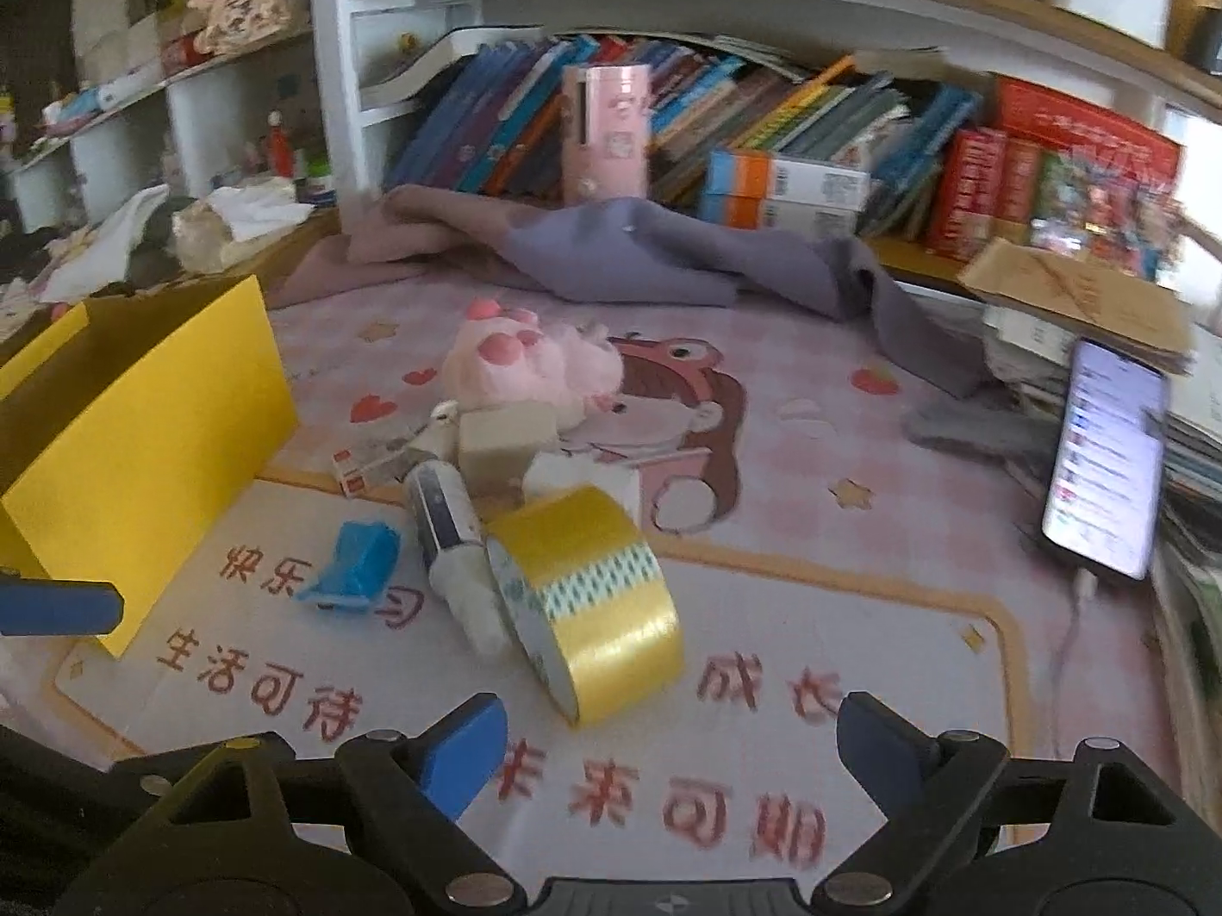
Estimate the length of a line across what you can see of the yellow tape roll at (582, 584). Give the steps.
True size ≈ 8.0 cm
Edge pixels: (544, 499), (631, 703)
Size in the image = √((631 − 544)² + (703 − 499)²) = 222 px
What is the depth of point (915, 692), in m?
0.268
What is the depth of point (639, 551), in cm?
21.6
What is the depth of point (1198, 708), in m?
0.240
